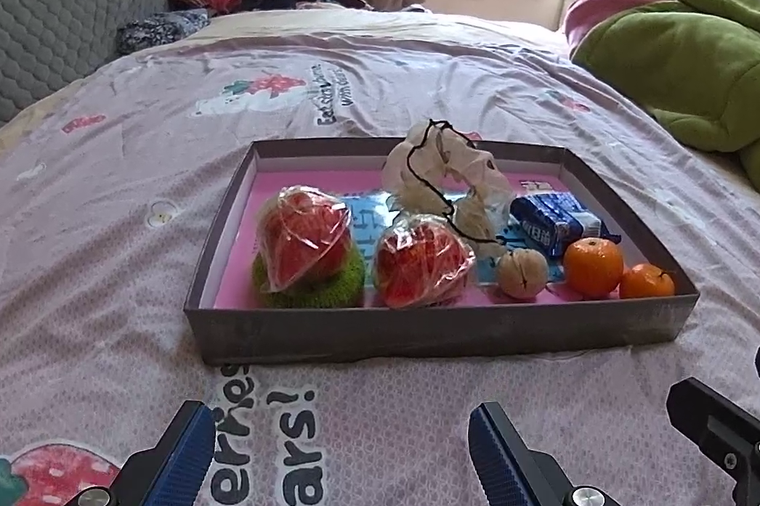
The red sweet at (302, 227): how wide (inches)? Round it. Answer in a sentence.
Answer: The true width of the red sweet at (302, 227) is 2 inches.
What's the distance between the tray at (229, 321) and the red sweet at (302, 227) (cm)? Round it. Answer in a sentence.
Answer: In the real scene, the tray at (229, 321) and the red sweet at (302, 227) are separated by 6 centimeters, point to point.
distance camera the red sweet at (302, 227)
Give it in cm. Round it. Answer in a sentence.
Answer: From the viewpoint of this photo, the red sweet at (302, 227) is 22 centimeters away.
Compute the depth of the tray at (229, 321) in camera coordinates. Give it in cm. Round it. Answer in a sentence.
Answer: The range from the camera to the tray at (229, 321) is 21 centimeters.
